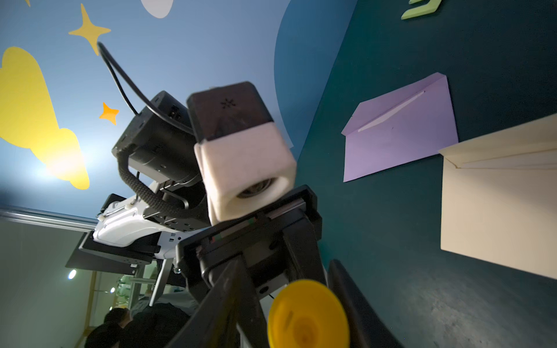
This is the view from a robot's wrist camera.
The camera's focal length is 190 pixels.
Query: Next: overall length of the lilac envelope near 401,126. I need it in centimeters. Round it.
Result: Around 21cm.
Query: How broad is the lilac envelope near 401,126 in centimeters? Round it.
Result: Around 13cm.
Query: Tell me which of the lilac envelope near 401,126 and the yellow disc near 308,323 sits nearer to the lens.
Result: The yellow disc.
